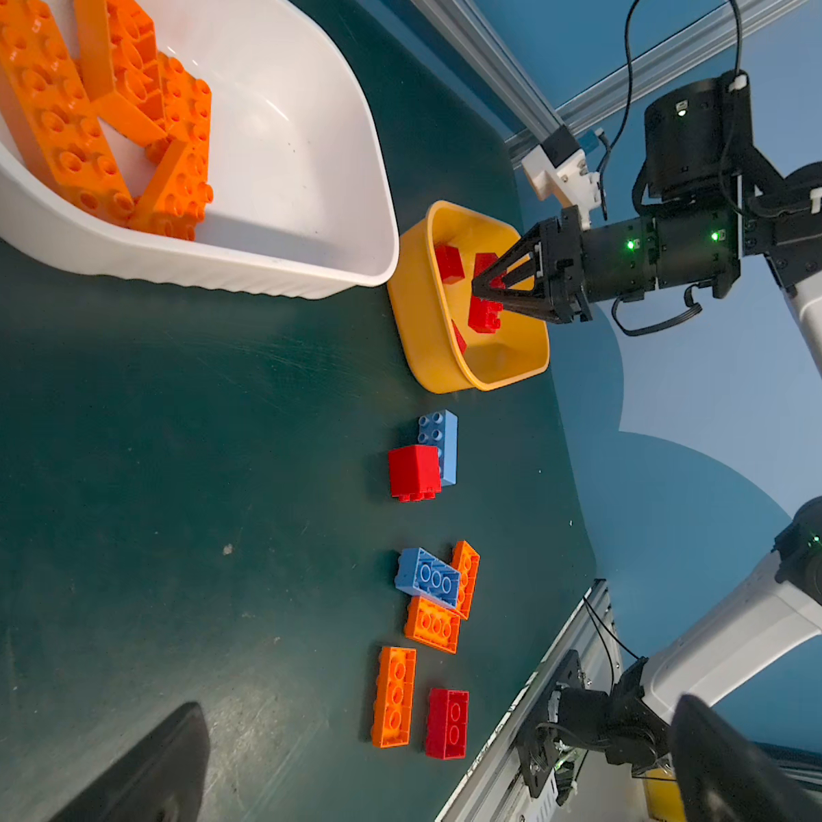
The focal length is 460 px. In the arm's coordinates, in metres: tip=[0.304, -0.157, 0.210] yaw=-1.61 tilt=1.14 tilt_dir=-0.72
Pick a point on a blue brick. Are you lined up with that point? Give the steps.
Blue brick: at (427, 577)
Where the gripper would land if lowered straight down: (84, 645)
Gap right in the picture ~ 0.231 m
Gap up in the picture ~ 0.033 m
Picture right, in the arm's axes = (cos(yaw), sin(yaw)) = (cos(-1.61), sin(-1.61)) = (-0.039, -0.999)
Picture up, in the arm's axes = (-sin(yaw), cos(yaw)) = (0.999, -0.039)
Move = gap right * picture right + gap up * picture up = 0.231 * (-0.039, -0.999) + 0.033 * (0.999, -0.039) = (0.024, -0.232) m
Goal = tip + move = (0.304, -0.157) + (0.024, -0.232) = (0.328, -0.389) m
Length of the move = sqrt(0.024**2 + (-0.232)**2) = 0.233 m
Lined up (within 0.02 m)? 0.233 >= 0.02, so no
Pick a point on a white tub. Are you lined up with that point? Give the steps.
White tub: at (299, 229)
Where the gripper would land if lowered straight down: (84, 645)
Gap right in the picture ~ 0.081 m
Gap up in the picture ~ 0.264 m
Picture right, in the arm's axes = (cos(yaw), sin(yaw)) = (cos(-1.61), sin(-1.61)) = (-0.039, -0.999)
Picture up, in the arm's axes = (-sin(yaw), cos(yaw)) = (0.999, -0.039)
Move = gap right * picture right + gap up * picture up = 0.081 * (-0.039, -0.999) + 0.264 * (0.999, -0.039) = (0.261, -0.091) m
Goal = tip + move = (0.304, -0.157) + (0.261, -0.091) = (0.565, -0.248) m
Length of the move = sqrt(0.261**2 + (-0.091)**2) = 0.276 m
Lined up (within 0.02 m)? 0.276 >= 0.02, so no
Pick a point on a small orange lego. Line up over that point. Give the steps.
Small orange lego: at (390, 731)
Where the gripper would land if lowered straight down: (84, 645)
Gap right in the picture ~ 0.208 m
Gap up in the picture ~ -0.070 m
Picture right, in the arm's axes = (cos(yaw), sin(yaw)) = (cos(-1.61), sin(-1.61)) = (-0.039, -0.999)
Picture up, in the arm's axes = (-sin(yaw), cos(yaw)) = (0.999, -0.039)
Move = gap right * picture right + gap up * picture up = 0.208 * (-0.039, -0.999) + (-0.070) * (0.999, -0.039) = (-0.078, -0.205) m
Goal = tip + move = (0.304, -0.157) + (-0.078, -0.205) = (0.226, -0.362) m
Length of the move = sqrt((-0.078)**2 + (-0.205)**2) = 0.219 m
Lined up before the move (within 0.02 m)? 0.219 >= 0.02, so no
